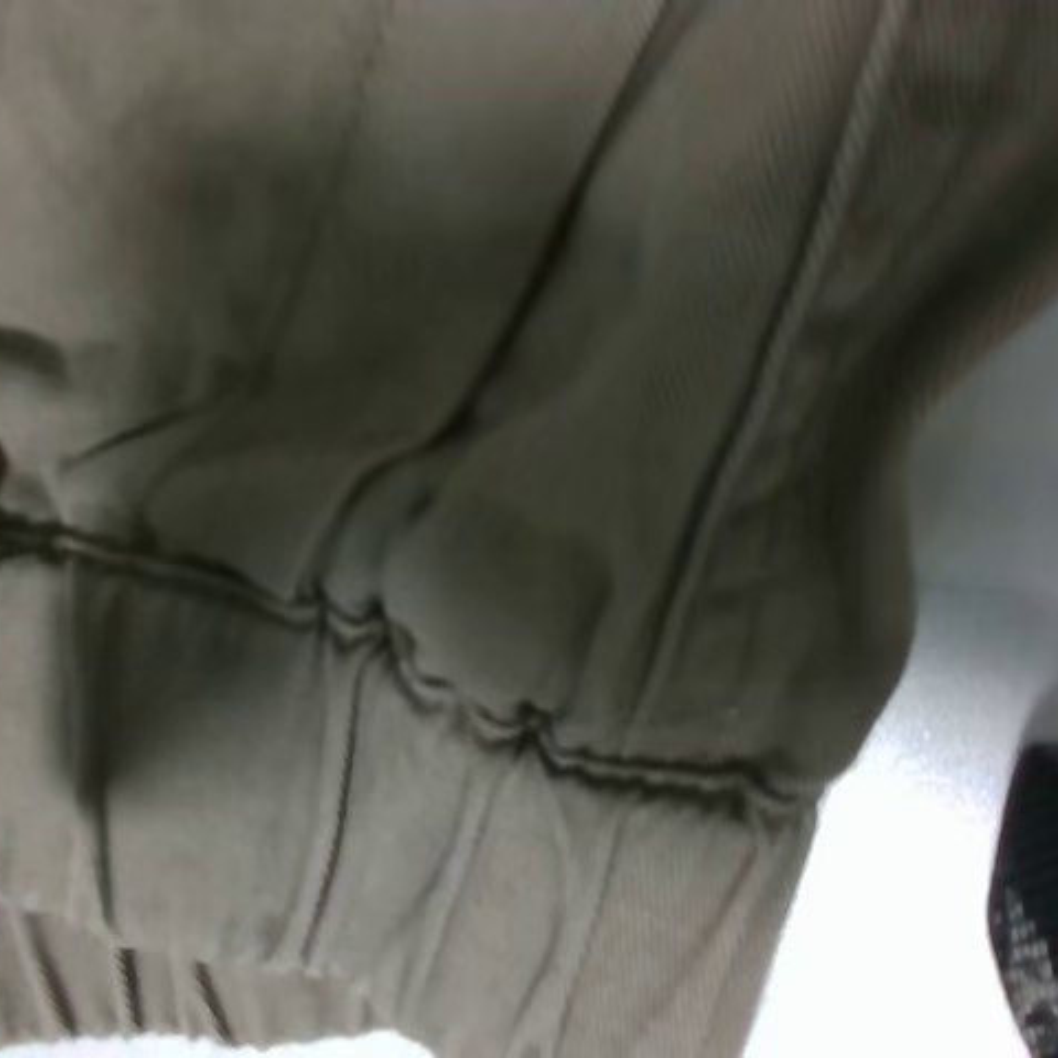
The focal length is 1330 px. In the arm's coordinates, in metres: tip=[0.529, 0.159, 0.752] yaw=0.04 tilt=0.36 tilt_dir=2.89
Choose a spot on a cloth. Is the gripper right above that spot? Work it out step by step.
Cloth: at (309, 446)
Going straight down, the gripper lands at: (473, 864)
Gap right in the image ≈ -0.018 m
Gap up in the image ≈ 0.037 m
Image right, in the arm's axes = (cos(yaw), sin(yaw)) = (cos(0.04), sin(0.04)) = (0.999, 0.040)
Image up, in the arm's axes = (-sin(yaw), cos(yaw)) = (-0.040, 0.999)
Move = gap right × image right + gap up × image up = -0.018 × (0.999, 0.040) + 0.037 × (-0.040, 0.999) = (-0.019, 0.036) m
New position = tip + move = (0.529, 0.159) + (-0.019, 0.036) = (0.510, 0.195) m
Length of the move = √((-0.019)² + 0.036²) = 0.041 m
Lined up (within 0.02 m)? 0.041 ≥ 0.02, so no
